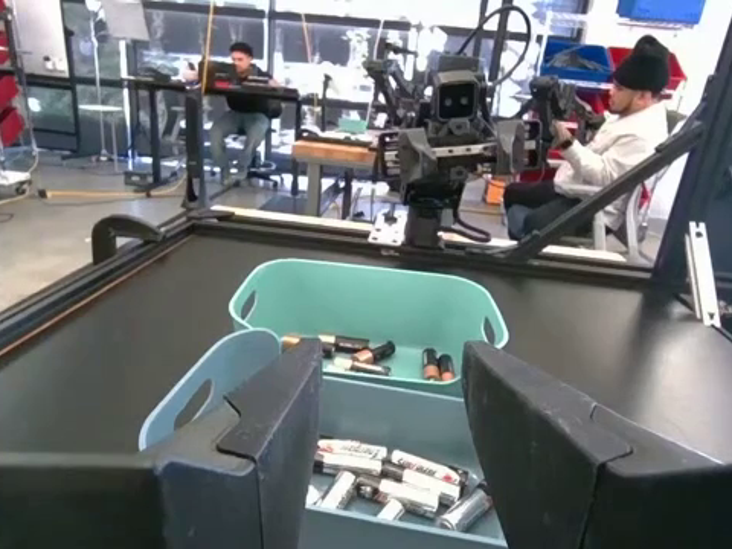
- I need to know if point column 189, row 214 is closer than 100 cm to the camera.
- Yes
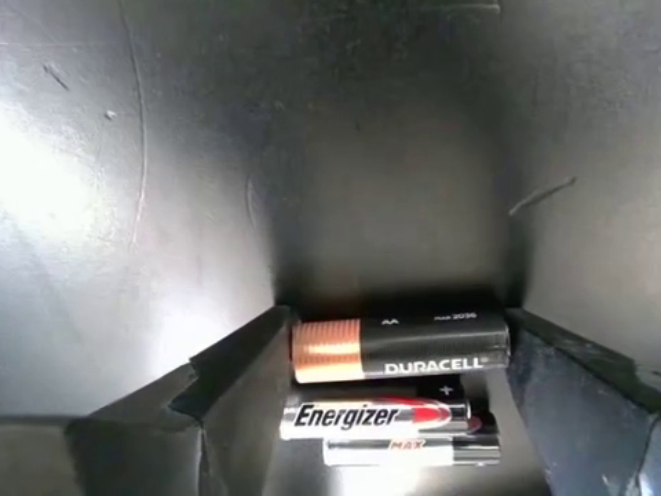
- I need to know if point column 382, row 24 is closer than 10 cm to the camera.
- Yes
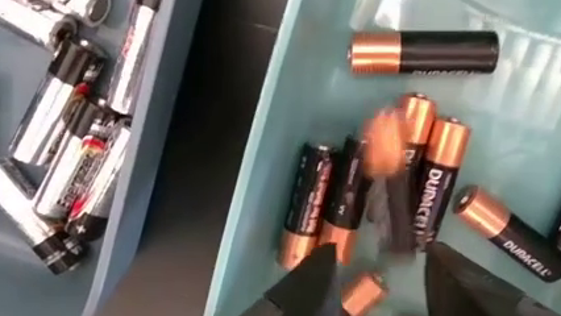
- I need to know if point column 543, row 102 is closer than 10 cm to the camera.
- No
